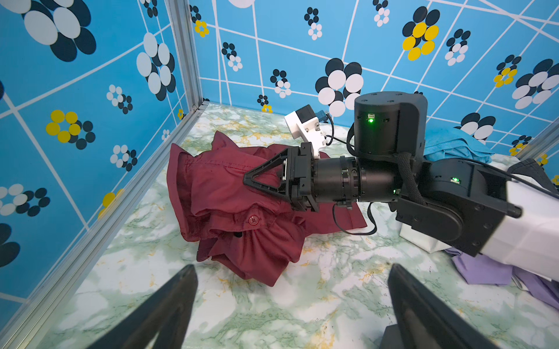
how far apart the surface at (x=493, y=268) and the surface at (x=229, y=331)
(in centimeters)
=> roughly 47.9 centimeters
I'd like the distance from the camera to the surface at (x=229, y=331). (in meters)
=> roughly 0.262 meters
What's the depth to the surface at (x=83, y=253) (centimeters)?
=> roughly 31.9 centimeters
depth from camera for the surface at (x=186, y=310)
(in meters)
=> roughly 0.089 meters
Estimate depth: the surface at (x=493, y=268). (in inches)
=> roughly 14.6 inches
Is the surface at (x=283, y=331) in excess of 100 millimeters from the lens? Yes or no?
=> yes
